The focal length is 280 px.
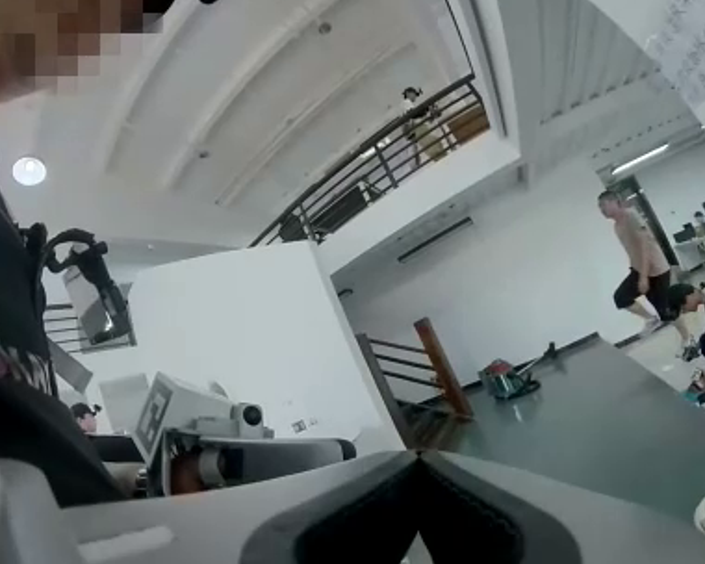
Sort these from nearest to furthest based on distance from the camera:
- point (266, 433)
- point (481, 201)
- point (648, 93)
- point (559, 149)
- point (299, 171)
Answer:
1. point (266, 433)
2. point (648, 93)
3. point (559, 149)
4. point (481, 201)
5. point (299, 171)

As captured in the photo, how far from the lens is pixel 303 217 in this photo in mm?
4366

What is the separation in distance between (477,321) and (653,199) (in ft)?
16.521

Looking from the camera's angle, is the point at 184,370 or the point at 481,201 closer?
the point at 184,370

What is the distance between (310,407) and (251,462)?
1.856 meters

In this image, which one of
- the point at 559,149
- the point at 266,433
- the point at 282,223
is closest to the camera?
the point at 266,433

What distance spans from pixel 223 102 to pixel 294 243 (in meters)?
4.191

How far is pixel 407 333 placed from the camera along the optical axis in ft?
14.266

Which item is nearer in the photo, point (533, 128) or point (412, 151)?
point (533, 128)

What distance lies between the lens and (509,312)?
3544 mm

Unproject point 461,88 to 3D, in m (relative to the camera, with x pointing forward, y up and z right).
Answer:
(3.104, 2.540, 1.245)

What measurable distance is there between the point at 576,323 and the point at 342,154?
235.81 inches

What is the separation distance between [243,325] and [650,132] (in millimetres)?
6482

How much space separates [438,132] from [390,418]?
332.9 centimetres

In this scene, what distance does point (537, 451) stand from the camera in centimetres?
142.7

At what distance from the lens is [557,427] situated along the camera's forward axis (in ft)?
5.115

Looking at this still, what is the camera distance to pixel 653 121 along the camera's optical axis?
2.560 meters

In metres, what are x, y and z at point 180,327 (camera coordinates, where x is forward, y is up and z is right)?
(2.655, -0.401, -1.692)

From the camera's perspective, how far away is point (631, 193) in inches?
161.86

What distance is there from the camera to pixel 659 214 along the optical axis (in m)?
3.670

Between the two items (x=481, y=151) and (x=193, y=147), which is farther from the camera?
(x=193, y=147)

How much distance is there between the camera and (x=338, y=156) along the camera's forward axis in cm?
659.4

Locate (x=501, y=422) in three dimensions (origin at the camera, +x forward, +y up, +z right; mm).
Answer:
(2216, -1347, 1388)
